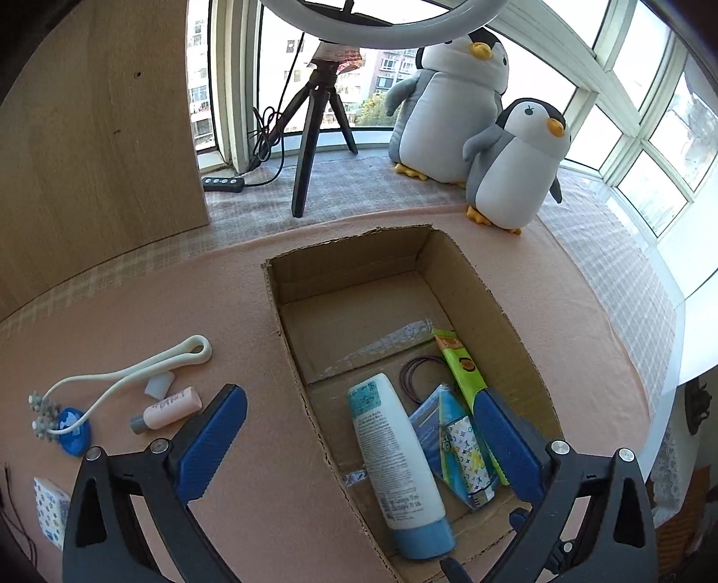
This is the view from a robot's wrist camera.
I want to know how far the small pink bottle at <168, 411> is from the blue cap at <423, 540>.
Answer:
I get 211 millimeters.
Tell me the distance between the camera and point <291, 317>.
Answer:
Depth: 245 millimeters.
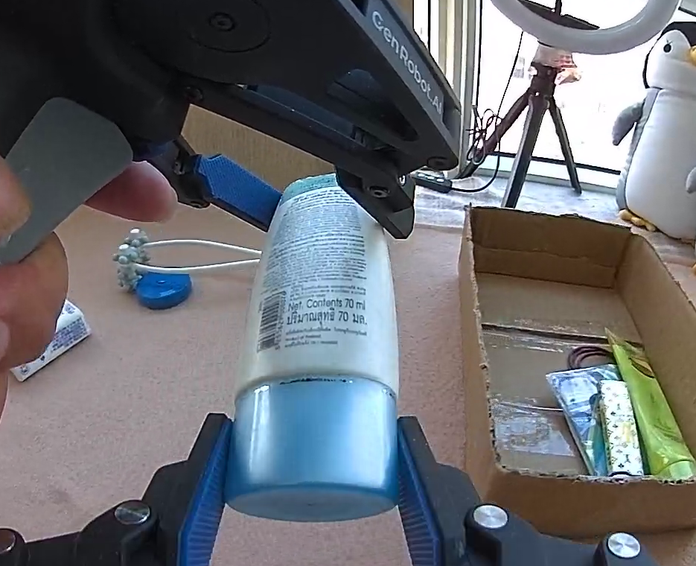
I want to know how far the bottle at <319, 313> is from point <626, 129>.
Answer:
I get 592 millimeters.
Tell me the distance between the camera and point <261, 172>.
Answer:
Depth: 545 millimeters.
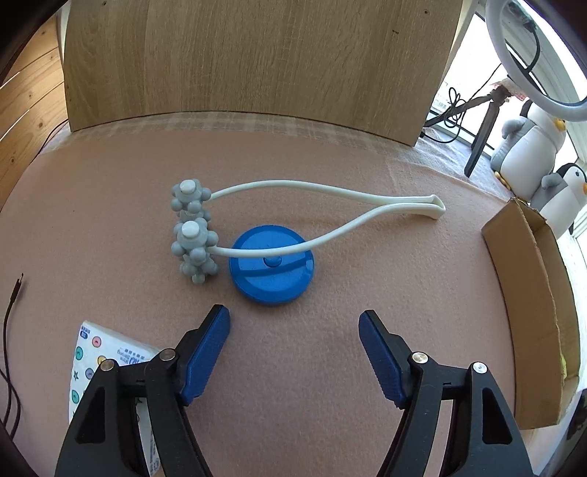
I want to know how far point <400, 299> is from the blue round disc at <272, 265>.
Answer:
I get 92 millimeters.
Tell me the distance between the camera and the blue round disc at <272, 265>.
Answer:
Depth: 125 millimeters.
